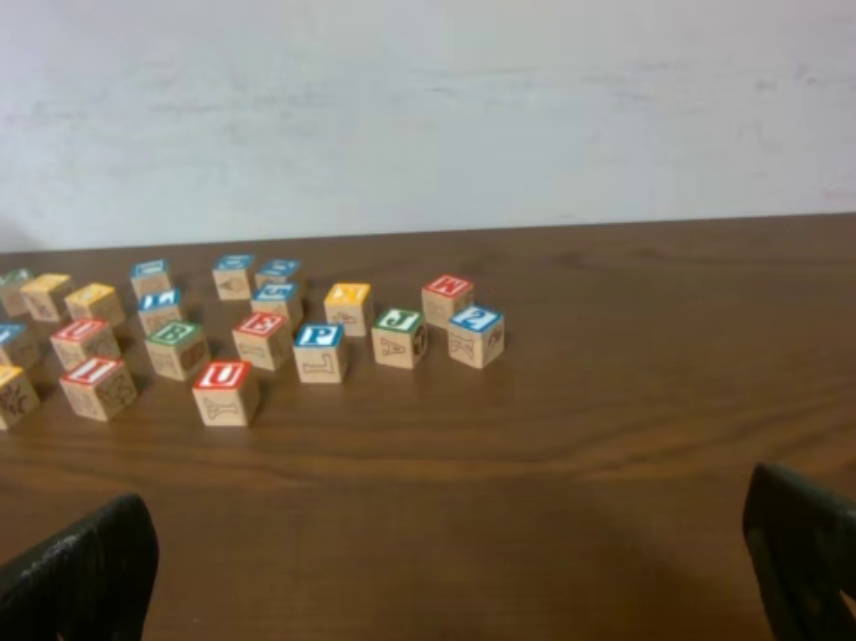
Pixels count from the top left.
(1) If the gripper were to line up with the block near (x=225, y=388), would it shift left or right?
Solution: left
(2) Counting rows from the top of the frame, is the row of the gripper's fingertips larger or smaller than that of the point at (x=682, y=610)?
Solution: smaller
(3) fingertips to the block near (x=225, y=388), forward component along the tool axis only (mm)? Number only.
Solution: 236
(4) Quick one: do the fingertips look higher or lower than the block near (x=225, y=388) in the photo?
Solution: lower
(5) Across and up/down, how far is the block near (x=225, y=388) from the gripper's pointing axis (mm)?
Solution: 129 left / 116 down
